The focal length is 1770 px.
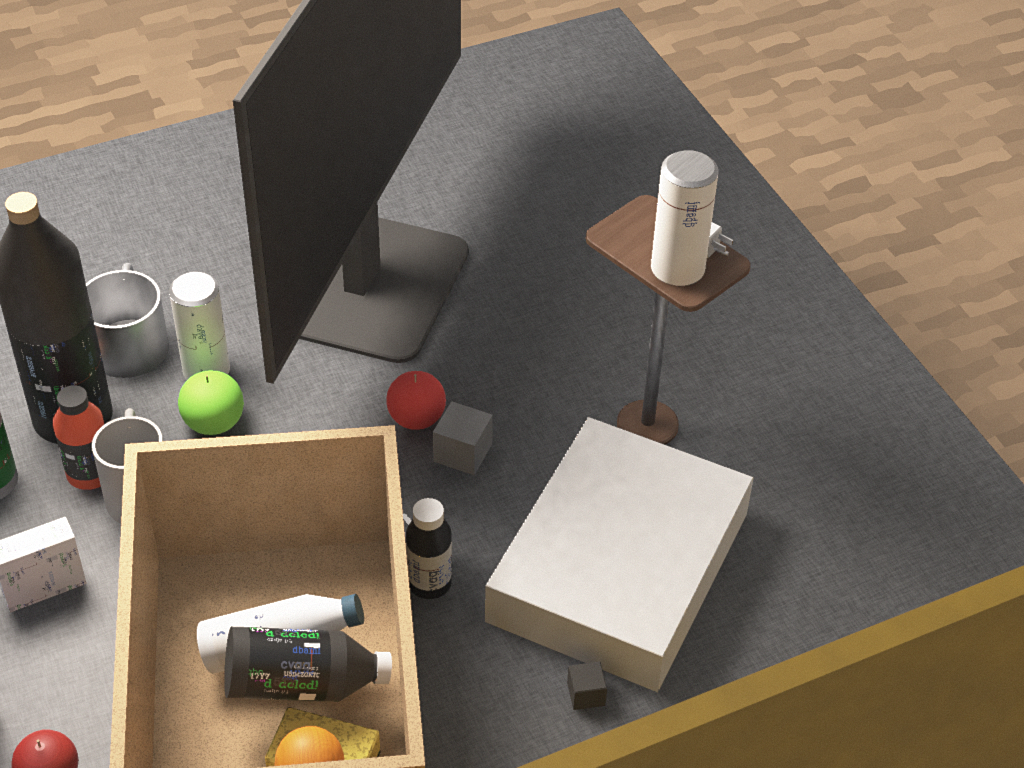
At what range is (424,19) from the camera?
2.014m

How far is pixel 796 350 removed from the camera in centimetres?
205.0

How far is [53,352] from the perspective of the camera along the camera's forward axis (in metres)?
1.826

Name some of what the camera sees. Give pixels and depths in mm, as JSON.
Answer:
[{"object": "mug", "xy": [124, 307], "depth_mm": 2042}, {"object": "can", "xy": [684, 217], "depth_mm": 1663}]

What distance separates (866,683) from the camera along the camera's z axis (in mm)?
1183

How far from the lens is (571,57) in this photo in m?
2.422

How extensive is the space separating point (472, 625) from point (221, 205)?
70.5 cm

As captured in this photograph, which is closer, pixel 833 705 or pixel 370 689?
pixel 833 705

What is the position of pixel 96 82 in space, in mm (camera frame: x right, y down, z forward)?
(-813, -590, 3468)

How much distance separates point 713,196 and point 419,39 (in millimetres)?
507

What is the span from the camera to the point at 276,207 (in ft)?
5.575

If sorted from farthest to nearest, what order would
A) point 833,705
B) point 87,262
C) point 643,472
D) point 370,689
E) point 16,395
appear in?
point 87,262, point 16,395, point 643,472, point 370,689, point 833,705

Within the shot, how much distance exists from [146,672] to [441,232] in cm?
72.3

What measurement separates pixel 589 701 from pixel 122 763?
1.516 feet

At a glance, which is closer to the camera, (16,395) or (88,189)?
(16,395)

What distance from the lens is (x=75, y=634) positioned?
176.2 cm

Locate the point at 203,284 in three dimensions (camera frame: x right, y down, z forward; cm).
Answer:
(-33.3, -10.7, 191.3)

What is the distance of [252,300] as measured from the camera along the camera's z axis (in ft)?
6.851
